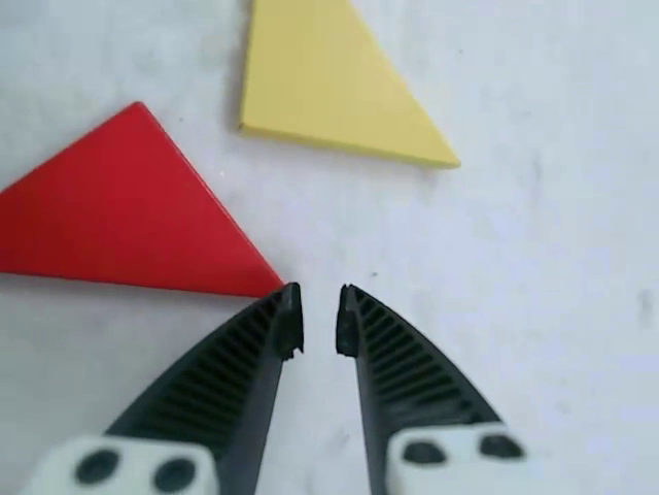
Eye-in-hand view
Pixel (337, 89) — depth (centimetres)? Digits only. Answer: 13.9
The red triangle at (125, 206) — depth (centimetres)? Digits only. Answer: 12.5
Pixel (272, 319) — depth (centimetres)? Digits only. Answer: 11.6
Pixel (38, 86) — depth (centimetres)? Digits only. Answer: 13.0
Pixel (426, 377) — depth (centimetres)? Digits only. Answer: 9.6
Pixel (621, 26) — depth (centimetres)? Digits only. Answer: 17.6
